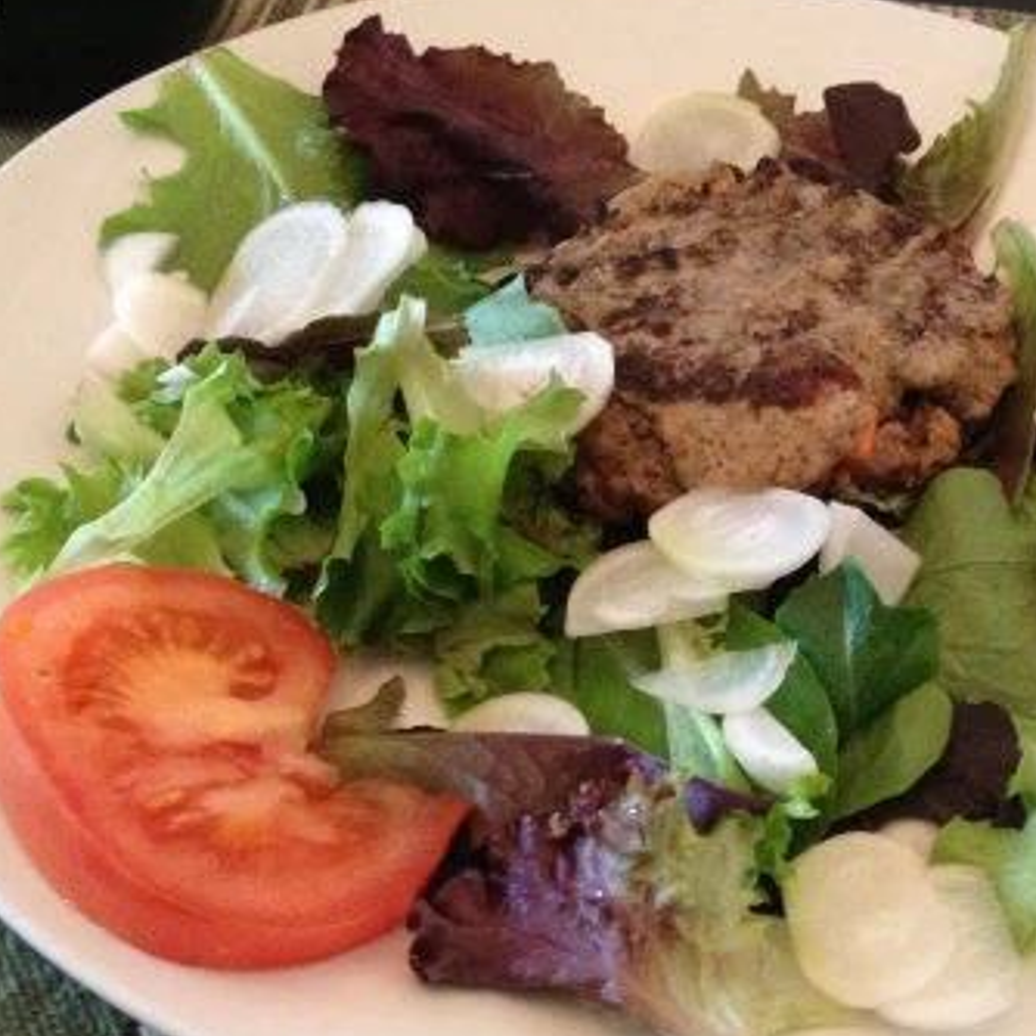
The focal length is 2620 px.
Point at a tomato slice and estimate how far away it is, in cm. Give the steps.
Location: (193, 770)
Endpoints: (7, 609), (386, 932)
Apparent size = √((386 − 7)² + (932 − 609)²) = 498 px
True size ≈ 7.1 cm
Distance from the camera = focal length × true size / apparent size = 2620 × 7.1 / 498 = 37.4 cm
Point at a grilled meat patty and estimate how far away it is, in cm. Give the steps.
Location: (773, 342)
Endpoints: (531, 293), (1009, 348)
Apparent size = √((1009 − 531)² + (348 − 293)²) = 481 px
True size ≈ 8.3 cm
Distance from the camera = focal length × true size / apparent size = 2620 × 8.3 / 481 = 45.2 cm
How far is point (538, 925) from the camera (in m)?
0.36
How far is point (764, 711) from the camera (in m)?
0.39
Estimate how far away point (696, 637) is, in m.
0.41
